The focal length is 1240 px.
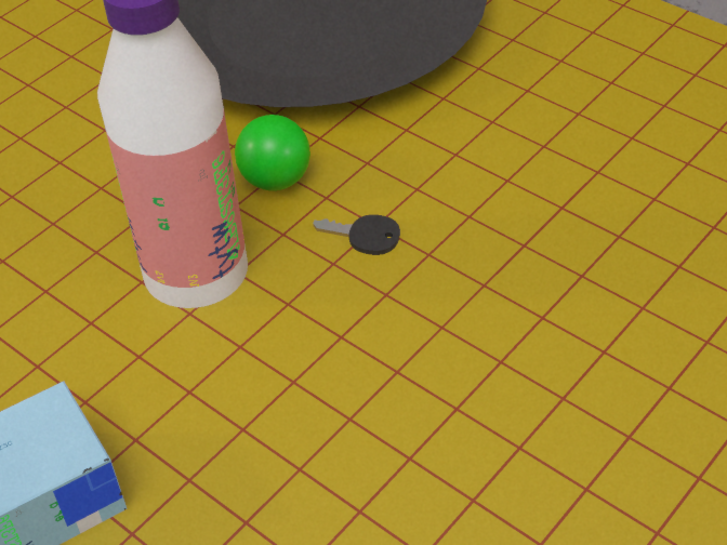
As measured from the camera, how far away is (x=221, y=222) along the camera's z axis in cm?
57.5

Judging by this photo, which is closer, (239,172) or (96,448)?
(96,448)

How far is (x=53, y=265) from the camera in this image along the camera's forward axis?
62.9 cm

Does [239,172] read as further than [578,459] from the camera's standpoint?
Yes

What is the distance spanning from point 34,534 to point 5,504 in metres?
0.024

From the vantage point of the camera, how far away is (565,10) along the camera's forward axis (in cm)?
75.9

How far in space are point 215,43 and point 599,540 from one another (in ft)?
1.275

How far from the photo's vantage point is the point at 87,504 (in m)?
0.510

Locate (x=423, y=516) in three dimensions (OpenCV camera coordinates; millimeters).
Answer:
(25, 103, 521)

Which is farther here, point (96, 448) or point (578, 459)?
point (578, 459)

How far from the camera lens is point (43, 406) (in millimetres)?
519

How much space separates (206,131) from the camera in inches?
21.06

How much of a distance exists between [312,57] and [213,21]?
74mm

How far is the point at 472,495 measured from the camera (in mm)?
527

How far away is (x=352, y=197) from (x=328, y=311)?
81 millimetres

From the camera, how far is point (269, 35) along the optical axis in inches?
29.43

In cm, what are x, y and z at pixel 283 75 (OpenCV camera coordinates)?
(-4.6, -11.5, 72.1)

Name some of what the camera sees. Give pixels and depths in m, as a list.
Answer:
- ball (272, 153): 0.631 m
- key (366, 233): 0.631 m
- bottle (171, 155): 0.532 m
